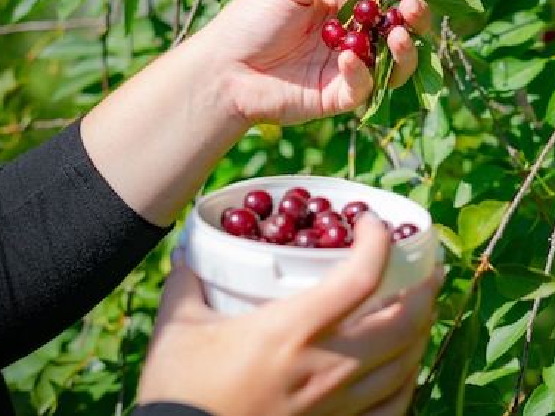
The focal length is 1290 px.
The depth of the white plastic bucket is 653 mm.
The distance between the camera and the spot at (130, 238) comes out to 840 mm.
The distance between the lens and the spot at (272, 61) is 854 mm.
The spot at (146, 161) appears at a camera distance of 831 mm.
